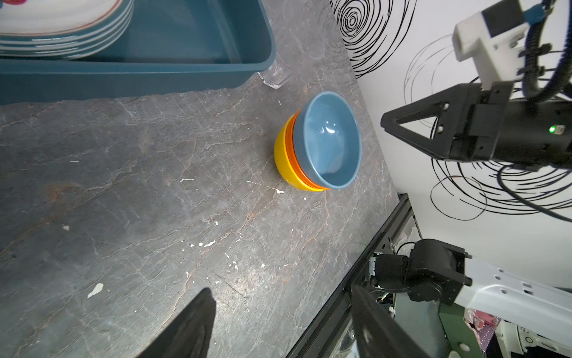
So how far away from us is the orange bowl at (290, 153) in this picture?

25.0 centimetres.

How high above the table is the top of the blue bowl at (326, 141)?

10.6 centimetres.

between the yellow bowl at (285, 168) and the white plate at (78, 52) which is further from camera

The yellow bowl.

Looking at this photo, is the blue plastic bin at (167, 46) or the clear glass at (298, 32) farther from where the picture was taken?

The clear glass.

